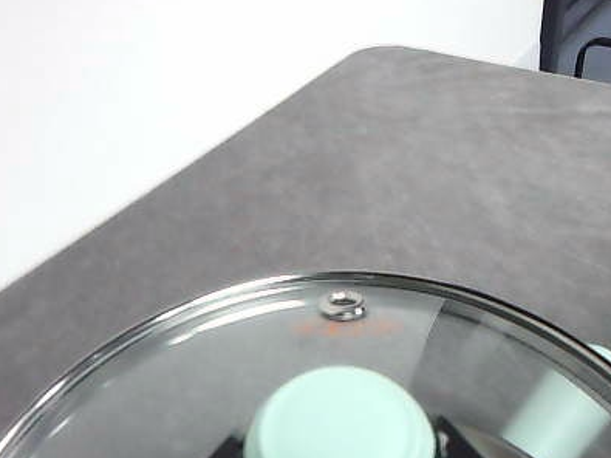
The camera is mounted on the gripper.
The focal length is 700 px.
Estimate the camera's range to the surface at (447, 434). Answer in centimeters. Number only. Answer: 10.9
Distance of the surface at (93, 302) from the lens? Answer in centimeters. Number only. Answer: 53.0
How far into the scene is the surface at (25, 297), counting from the camera? Answer in centimeters. Number only. Answer: 54.1
Depth estimate for the surface at (88, 382), please. Answer in centimeters. Number only. Answer: 17.6
What distance separates the surface at (88, 382) from the surface at (25, 297)? Answer in centimeters. Number only. Answer: 39.8
Work out how far the surface at (429, 293) is from the camera's viewpoint. Answer in centimeters. Number only. Answer: 19.2
Say the depth of the surface at (484, 434). Answer in centimeters. Number only. Answer: 16.8
